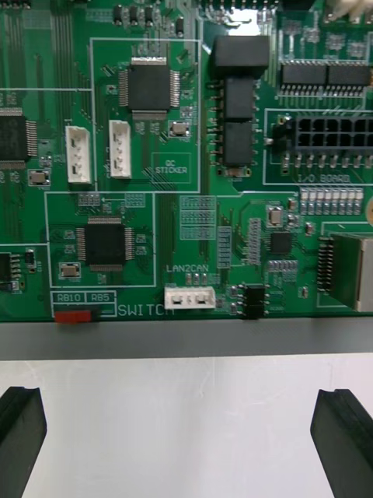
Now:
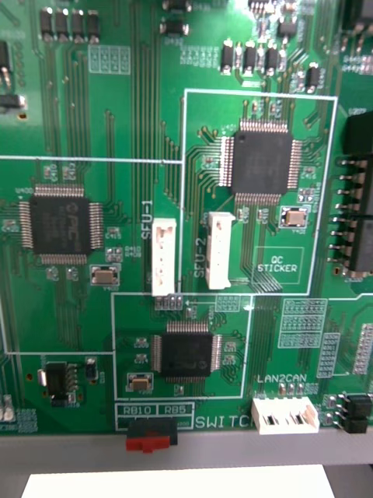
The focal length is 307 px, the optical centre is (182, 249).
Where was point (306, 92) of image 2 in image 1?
[177, 37]
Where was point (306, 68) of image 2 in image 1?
[175, 20]
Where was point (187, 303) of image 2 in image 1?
[103, 200]
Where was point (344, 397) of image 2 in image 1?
[244, 287]
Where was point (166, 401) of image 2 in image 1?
[92, 288]
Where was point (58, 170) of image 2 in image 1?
[4, 97]
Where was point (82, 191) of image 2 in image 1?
[21, 112]
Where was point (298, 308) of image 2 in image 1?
[193, 204]
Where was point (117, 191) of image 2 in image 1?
[46, 111]
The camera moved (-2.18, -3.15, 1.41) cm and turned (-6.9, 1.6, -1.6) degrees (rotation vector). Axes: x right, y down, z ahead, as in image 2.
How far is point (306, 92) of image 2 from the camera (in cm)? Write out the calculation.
Same point in image 1: (177, 37)
Lens distortion: small
Corrected for the turn = (177, 37) rotated by (6.9, -1.6, 1.6) degrees = (175, -23)
Parallax in x = 175 − 306 = -131 px
Pixels from centre = 175 − 182 = -7 px
Depth = (focal length × move right − pixels from centre × move ahead) / parallax = (307 × (-2.18) − (-7) × 1.41) / (-131) = (-669.26 − (-9.87)) / (-131) = -659.39 / (-131) = 5.0 cm
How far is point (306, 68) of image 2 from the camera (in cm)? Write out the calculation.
Same point in image 1: (175, 20)
Lens distortion: small
Corrected for the turn = (175, 20) rotated by (6.9, -1.6, 1.6) degrees = (173, -44)
Parallax in x = 173 − 306 = -133 px
Pixels from centre = 173 − 182 = -9 px
Depth = (focal length × move right − pixels from centre × move ahead) / parallax = (307 × (-2.18) − (-9) × 1.41) / (-133) = (-669.26 − (-12.69)) / (-133) = -656.57 / (-133) = 4.9 cm
